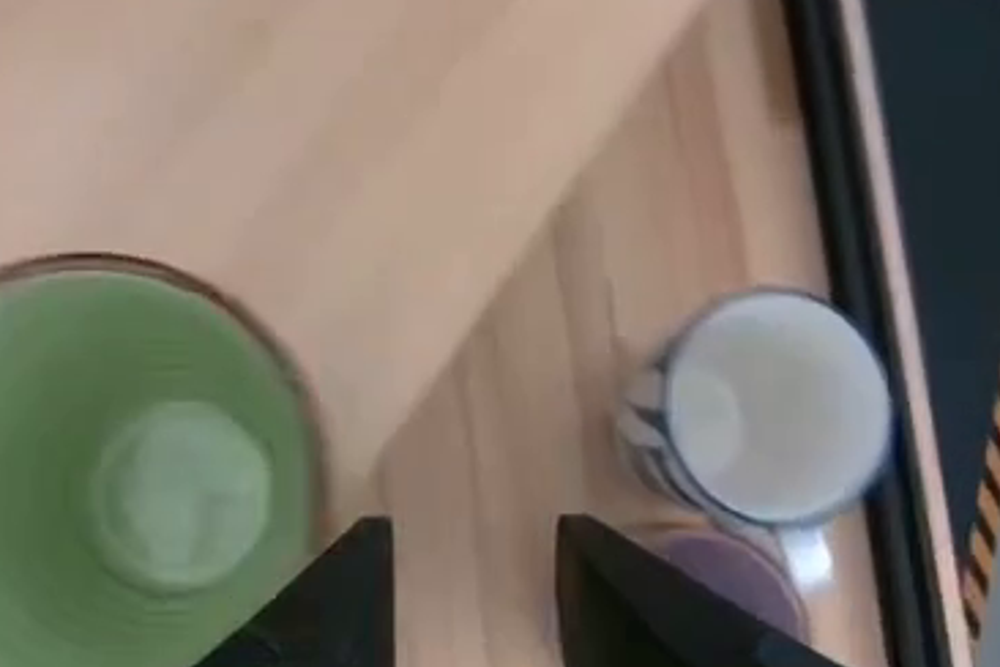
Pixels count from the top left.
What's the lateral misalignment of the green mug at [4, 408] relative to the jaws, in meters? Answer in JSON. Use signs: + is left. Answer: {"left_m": 0.091}
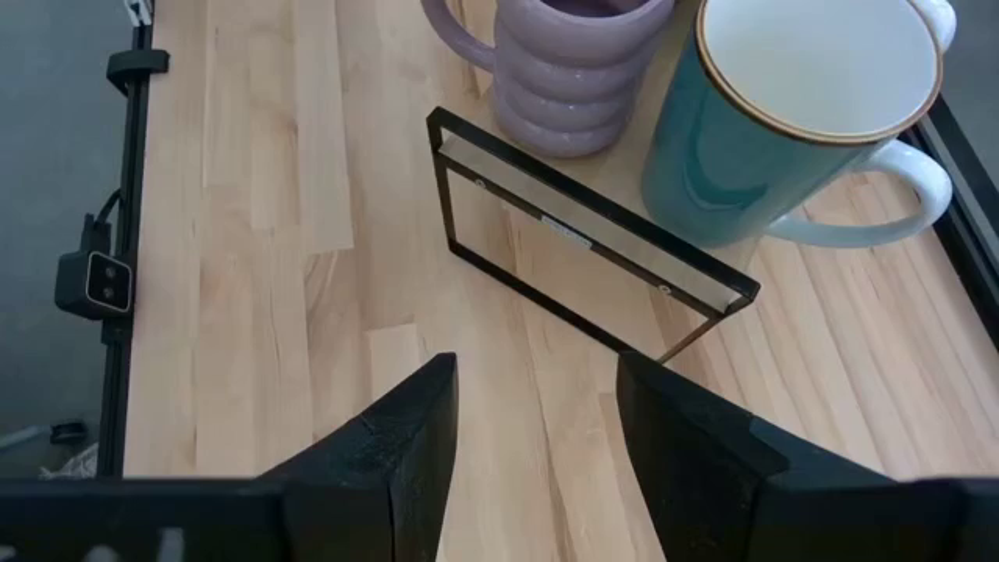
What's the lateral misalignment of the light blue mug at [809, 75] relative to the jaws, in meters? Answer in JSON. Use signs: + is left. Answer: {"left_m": -0.111}
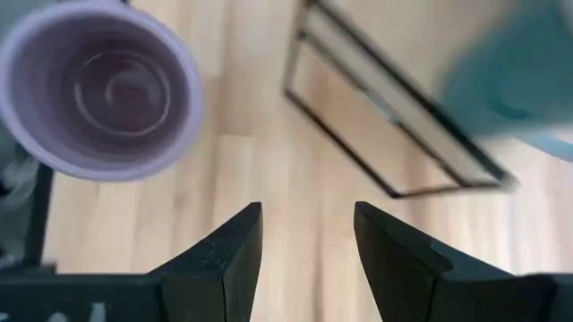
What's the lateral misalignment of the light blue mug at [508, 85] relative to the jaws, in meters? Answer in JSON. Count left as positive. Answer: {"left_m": -0.131}
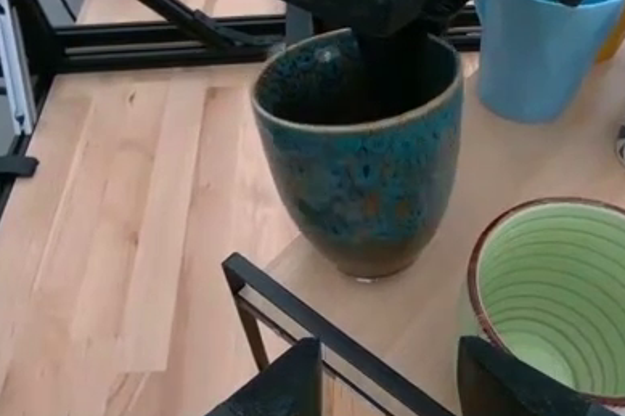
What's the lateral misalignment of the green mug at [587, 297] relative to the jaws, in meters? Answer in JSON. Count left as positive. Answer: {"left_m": -0.097}
